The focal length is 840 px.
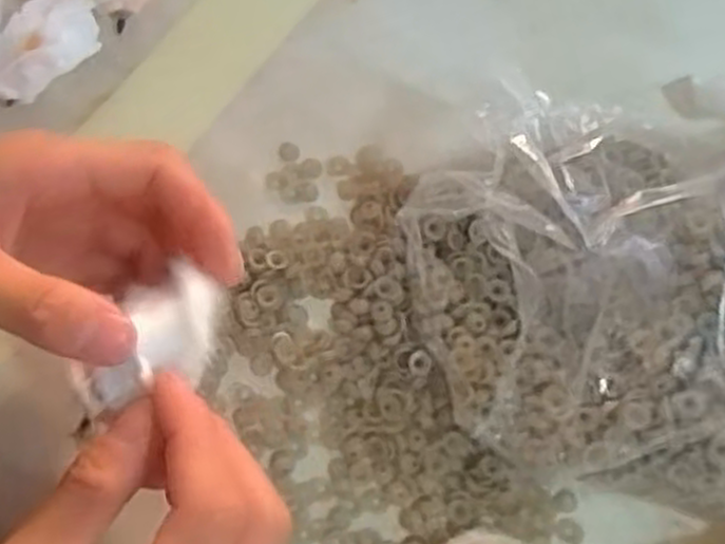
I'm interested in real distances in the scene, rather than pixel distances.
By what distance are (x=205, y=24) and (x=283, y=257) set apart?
116mm

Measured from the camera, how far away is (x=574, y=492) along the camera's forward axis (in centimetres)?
37.2

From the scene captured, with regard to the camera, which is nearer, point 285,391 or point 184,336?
point 184,336

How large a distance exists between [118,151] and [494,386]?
6.89 inches

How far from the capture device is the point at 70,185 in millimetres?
267

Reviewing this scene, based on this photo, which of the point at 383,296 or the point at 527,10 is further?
the point at 527,10

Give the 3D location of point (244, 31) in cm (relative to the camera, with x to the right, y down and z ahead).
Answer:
(-5.4, -11.1, 37.8)

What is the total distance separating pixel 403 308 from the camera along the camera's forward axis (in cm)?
36.1

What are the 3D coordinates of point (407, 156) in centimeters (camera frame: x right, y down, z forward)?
(1.8, -5.2, 38.2)

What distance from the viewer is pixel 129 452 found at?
25.6 centimetres

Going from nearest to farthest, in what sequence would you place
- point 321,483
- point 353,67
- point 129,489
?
1. point 129,489
2. point 321,483
3. point 353,67

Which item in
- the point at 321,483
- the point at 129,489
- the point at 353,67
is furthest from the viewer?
the point at 353,67

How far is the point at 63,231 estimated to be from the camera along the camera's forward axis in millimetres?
298

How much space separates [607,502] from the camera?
37.6 cm

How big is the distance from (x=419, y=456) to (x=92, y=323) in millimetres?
156

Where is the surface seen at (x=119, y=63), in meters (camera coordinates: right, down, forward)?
(-0.110, -0.094, 0.363)

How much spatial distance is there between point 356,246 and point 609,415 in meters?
0.11

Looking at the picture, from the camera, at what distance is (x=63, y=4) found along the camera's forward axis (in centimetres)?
33.2

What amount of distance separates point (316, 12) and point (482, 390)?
0.598ft

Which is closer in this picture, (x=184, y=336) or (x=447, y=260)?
(x=184, y=336)

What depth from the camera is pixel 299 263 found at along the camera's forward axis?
35.9 centimetres

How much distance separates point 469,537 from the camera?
34.9cm

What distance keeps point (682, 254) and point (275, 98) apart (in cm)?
17.3
